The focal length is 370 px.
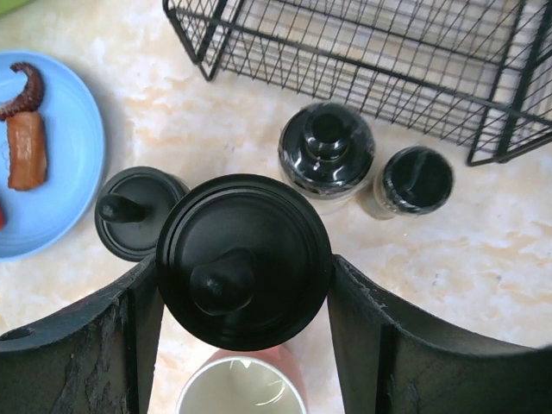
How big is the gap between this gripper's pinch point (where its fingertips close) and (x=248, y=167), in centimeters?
20.1

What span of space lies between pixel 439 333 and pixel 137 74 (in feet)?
1.192

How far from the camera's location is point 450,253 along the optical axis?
1.055ft

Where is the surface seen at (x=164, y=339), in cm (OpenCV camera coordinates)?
(-10.1, 11.9, 32.9)

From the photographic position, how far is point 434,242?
0.323m

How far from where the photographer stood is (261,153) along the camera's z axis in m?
0.341

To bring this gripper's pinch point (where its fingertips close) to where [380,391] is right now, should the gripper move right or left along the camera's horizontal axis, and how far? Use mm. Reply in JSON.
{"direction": "right", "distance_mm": 35}

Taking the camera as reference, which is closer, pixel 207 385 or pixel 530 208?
pixel 207 385

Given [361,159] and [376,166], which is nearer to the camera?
[361,159]

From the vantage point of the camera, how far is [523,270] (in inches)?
12.46

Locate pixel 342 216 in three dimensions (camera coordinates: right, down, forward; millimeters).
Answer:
(58, 8, 331)

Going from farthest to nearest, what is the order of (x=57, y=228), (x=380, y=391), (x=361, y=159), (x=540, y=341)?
(x=57, y=228) → (x=540, y=341) → (x=361, y=159) → (x=380, y=391)

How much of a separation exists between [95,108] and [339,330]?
302 mm

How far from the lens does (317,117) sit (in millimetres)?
195

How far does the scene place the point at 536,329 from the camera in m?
0.311

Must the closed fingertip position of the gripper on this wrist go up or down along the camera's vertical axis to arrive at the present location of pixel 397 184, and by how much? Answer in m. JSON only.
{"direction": "up", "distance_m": 0.035}

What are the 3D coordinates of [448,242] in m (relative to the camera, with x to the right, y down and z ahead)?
(0.146, 0.030, 0.323)

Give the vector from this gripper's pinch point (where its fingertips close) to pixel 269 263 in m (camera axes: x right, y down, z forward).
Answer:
(0.009, -0.003, -0.026)

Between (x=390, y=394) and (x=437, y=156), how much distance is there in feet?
0.575

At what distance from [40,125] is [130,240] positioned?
0.664 ft

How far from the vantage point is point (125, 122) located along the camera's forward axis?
0.353 metres

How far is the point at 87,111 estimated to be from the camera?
0.346 m

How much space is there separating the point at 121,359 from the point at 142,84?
32.2cm

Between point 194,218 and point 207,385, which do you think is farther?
point 207,385

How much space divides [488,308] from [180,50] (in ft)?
1.181

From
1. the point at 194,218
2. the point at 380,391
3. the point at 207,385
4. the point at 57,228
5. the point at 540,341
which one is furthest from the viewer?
the point at 57,228

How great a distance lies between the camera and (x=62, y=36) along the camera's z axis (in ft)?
1.207
